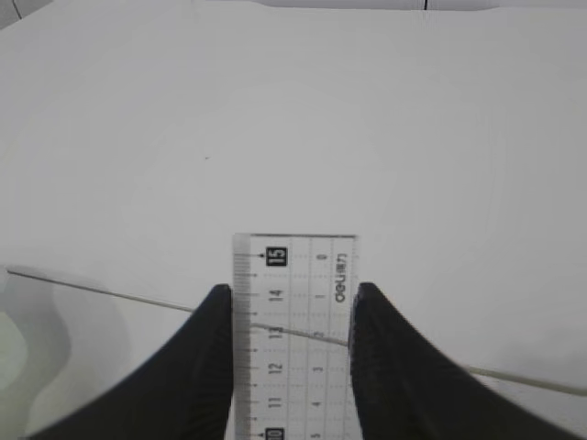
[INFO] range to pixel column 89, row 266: 35.7 cm
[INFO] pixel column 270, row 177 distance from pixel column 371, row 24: 36.8 cm
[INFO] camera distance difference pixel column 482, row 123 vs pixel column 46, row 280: 9.9 cm
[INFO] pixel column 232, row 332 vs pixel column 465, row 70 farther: pixel column 465, row 70
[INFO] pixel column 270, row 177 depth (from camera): 42.0 cm
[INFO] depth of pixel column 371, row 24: 66.5 cm
